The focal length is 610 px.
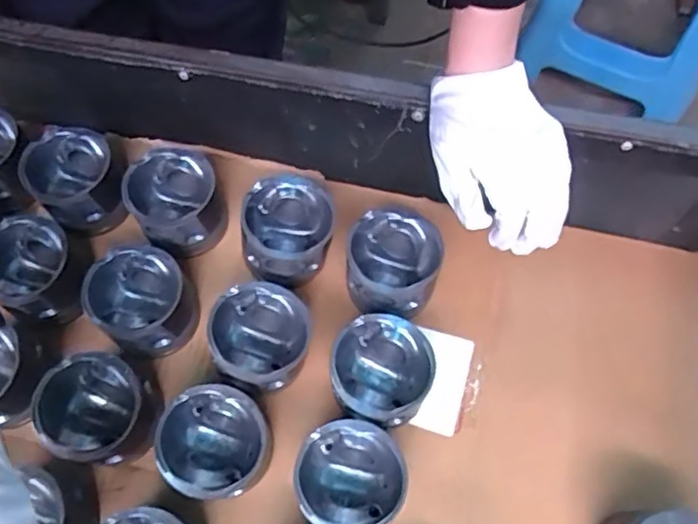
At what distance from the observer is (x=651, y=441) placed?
21.42 inches

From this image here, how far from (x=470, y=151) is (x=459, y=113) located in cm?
3.0

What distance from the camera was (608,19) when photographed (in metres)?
1.424

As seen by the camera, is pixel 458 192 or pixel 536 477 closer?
pixel 458 192

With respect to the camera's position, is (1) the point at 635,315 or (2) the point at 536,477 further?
(1) the point at 635,315

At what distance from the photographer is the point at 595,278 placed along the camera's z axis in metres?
0.611

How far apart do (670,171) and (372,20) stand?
97.5cm

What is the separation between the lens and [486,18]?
1.411 ft

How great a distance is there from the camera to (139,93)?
0.720 metres

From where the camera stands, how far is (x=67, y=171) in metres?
0.593

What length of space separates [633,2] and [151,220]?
4.292 ft

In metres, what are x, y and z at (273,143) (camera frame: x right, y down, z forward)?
(-0.078, -0.122, 0.625)

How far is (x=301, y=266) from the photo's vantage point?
554mm

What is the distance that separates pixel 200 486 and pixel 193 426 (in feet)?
0.203

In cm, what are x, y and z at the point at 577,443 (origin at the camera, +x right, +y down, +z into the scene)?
(20.1, 16.0, 54.7)

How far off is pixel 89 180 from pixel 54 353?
173mm

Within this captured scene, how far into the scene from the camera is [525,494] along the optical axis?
0.525m

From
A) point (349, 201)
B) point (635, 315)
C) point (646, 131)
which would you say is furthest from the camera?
point (349, 201)

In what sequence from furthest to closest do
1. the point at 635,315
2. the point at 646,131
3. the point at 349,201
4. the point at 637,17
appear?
the point at 637,17
the point at 349,201
the point at 635,315
the point at 646,131

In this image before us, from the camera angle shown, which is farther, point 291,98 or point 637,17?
point 637,17

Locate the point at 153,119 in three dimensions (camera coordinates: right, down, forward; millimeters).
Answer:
(-236, -172, 728)

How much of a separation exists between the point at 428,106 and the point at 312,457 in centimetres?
30.5

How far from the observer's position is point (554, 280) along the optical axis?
611 mm
